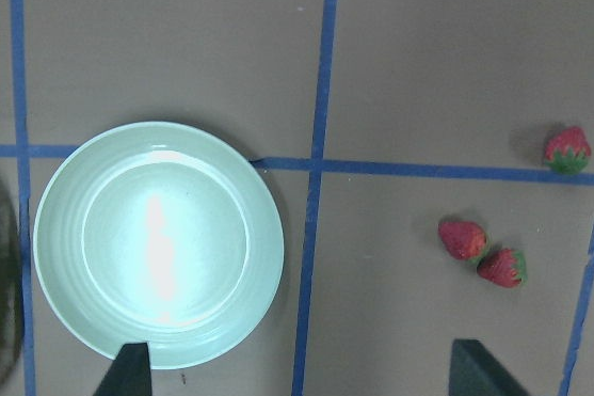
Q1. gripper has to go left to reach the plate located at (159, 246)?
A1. Yes.

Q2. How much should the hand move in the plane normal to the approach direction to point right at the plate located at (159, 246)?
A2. You'd move 10.3 cm left and 2.6 cm down.

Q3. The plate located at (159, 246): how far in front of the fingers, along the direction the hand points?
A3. 25.0 cm in the pointing direction.

